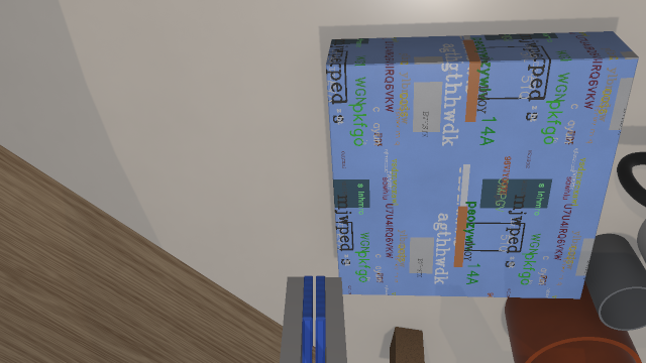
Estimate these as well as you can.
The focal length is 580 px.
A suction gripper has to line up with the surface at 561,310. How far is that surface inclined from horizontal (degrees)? Roughly 89°.
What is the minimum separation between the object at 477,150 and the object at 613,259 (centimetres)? Roughly 0.9 cm.
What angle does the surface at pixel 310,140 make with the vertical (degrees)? Roughly 90°.
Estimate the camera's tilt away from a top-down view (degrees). Roughly 33°.
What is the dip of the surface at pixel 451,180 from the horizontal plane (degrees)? Roughly 0°.
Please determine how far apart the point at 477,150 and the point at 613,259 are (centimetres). Roughly 16.8 cm.
